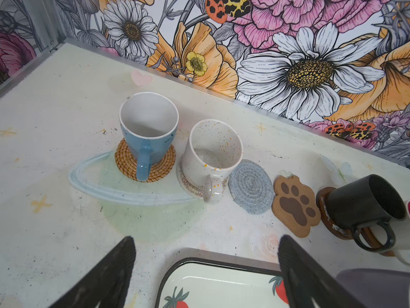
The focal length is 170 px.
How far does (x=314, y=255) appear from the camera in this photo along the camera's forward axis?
339mm

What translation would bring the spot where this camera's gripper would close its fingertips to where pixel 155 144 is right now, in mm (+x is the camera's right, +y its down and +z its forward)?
(-69, -60, 147)

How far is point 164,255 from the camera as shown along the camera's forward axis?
0.27 metres

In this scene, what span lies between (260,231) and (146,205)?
0.21 metres

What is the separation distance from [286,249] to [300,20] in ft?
1.40

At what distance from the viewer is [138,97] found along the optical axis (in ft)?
0.85

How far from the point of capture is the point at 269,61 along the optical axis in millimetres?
420

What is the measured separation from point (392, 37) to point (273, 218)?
428 mm

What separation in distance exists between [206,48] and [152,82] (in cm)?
15.7

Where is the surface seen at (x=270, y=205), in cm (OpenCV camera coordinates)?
(13.5, 9.8, 35.7)

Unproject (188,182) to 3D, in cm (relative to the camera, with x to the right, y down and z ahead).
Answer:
(-3.0, 5.0, 32.9)

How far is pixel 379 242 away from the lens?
38.0 cm

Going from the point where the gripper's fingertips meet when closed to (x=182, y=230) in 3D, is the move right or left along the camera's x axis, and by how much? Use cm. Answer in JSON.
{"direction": "left", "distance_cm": 3.8}

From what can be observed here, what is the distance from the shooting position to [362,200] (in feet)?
1.05

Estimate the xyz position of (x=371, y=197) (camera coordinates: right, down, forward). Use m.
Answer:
(0.299, 0.072, 0.306)

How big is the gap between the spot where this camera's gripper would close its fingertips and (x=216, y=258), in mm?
222

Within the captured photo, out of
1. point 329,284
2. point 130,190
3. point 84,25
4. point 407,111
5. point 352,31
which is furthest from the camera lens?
point 407,111

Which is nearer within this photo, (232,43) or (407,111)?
(232,43)

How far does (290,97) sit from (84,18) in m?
0.57

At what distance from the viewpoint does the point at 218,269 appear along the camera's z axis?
26.7cm

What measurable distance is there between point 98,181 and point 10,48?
13.72 inches

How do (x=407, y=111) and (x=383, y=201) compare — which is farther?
(x=407, y=111)

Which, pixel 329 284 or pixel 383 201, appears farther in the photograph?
pixel 383 201

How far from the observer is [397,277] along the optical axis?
7.55 inches

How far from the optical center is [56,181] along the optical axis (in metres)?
0.28

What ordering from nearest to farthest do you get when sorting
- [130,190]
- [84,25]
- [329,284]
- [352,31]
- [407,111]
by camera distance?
[329,284] < [130,190] < [352,31] < [84,25] < [407,111]

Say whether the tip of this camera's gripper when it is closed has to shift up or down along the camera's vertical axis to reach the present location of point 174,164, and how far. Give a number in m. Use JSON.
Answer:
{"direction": "up", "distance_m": 0.030}
